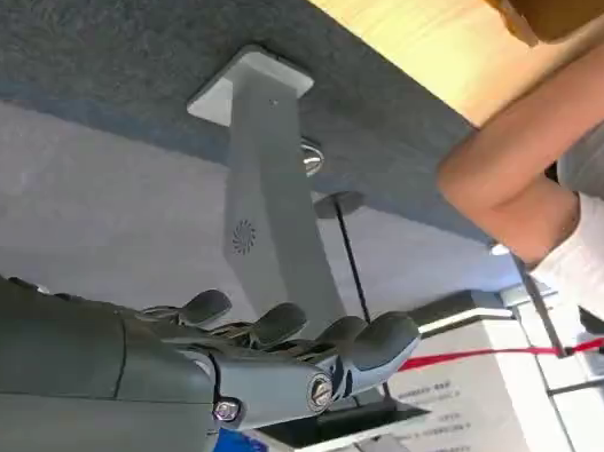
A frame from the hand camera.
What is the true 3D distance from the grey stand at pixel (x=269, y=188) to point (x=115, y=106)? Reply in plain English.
approx 1.9 ft
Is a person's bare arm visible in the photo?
Yes, a bent bare arm is visible on the right side.
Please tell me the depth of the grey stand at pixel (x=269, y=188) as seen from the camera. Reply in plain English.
That's 4.3 ft.
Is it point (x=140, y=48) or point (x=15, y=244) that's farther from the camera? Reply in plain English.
The farther one is point (x=15, y=244).
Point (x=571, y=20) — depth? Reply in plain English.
0.7 ft or so.
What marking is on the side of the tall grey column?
It has a round sunburst-like pattern of small dark slots.
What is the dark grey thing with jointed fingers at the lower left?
A robot hand
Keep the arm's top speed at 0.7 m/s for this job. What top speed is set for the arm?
0.7 m/s
